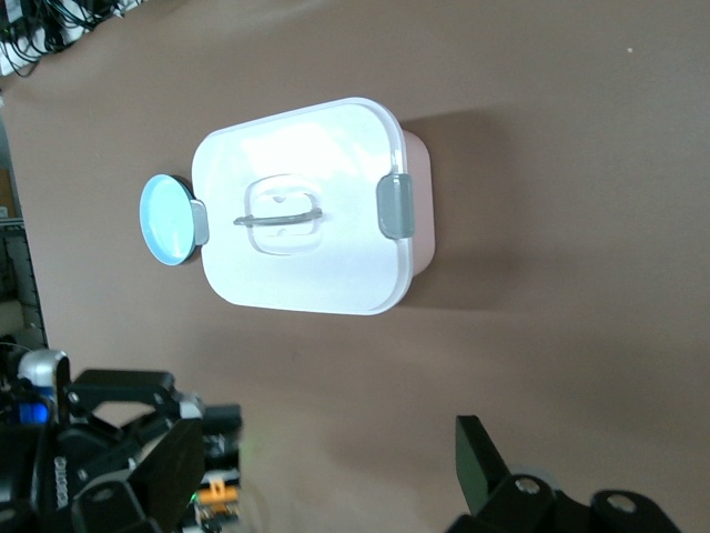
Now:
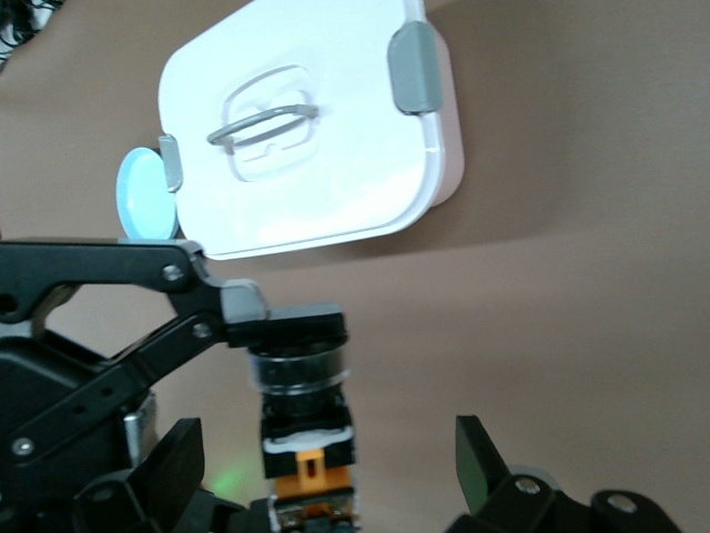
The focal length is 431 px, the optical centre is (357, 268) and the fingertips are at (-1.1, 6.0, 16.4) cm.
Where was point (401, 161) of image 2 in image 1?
[380, 268]
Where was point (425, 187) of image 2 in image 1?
[397, 288]
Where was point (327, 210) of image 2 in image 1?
[324, 289]
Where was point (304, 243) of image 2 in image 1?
[304, 308]
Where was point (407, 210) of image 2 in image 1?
[383, 302]
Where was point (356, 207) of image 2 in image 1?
[346, 292]
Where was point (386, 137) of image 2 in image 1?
[371, 248]
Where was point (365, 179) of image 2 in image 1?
[354, 274]
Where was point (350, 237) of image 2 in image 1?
[339, 311]
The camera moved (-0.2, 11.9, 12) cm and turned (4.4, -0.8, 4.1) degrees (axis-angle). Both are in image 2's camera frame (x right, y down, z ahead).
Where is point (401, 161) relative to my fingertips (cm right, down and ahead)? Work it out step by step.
Same point in image 1: (380, 268)
Lens distortion: small
Without the rotation = (380, 268) rotated by (-4.4, 0.8, -4.1) degrees = (387, 299)
Parallax in y = 299 − 161 = 138 px
Pixels from centre = 299 − 268 = 31 px
Depth = (focal length × move down − pixels from centre × move ahead) ÷ parallax = (431 × 11.9 − 31 × 12) ÷ 138 = (5128.9 − 372) ÷ 138 = 4756.9 ÷ 138 = 34.5 cm
Right of the camera = (x − centre x) × depth ÷ focal length = (401 − 357) × 34.5 ÷ 431 = 3.5 cm
Down from the camera = (y − centre y) × depth ÷ focal length = (161 − 268) × 34.5 ÷ 431 = -8.6 cm
From the fingertips = (right, down, depth) − fingertips = (3.5, -8.6, 34.5) − (-1.1, 6.0, 16.4) = (4.6, -14.6, 18.1) cm
Is that point where the fingertips would close? no
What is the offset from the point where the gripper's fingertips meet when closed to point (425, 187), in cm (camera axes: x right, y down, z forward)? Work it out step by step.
Same point in image 1: (397, 288)
Lens distortion: small
Without the rotation = (397, 288) rotated by (-4.4, 0.8, -4.1) degrees = (406, 318)
Parallax in y = 318 − 187 = 131 px
Pixels from centre = 318 − 268 = 50 px
Depth = (focal length × move down − pixels from centre × move ahead) ÷ parallax = (431 × 11.9 − 50 × 12) ÷ 131 = (5128.9 − 600) ÷ 131 = 4528.9 ÷ 131 = 34.6 cm
Right of the camera = (x − centre x) × depth ÷ focal length = (425 − 357) × 34.6 ÷ 431 = 5.5 cm
Down from the camera = (y − centre y) × depth ÷ focal length = (187 − 268) × 34.6 ÷ 431 = -6.5 cm
From the fingertips = (right, down, depth) − fingertips = (5.5, -6.5, 34.6) − (-1.1, 6.0, 16.4) = (6.6, -12.5, 18.2) cm
Is that point where the fingertips would close? no
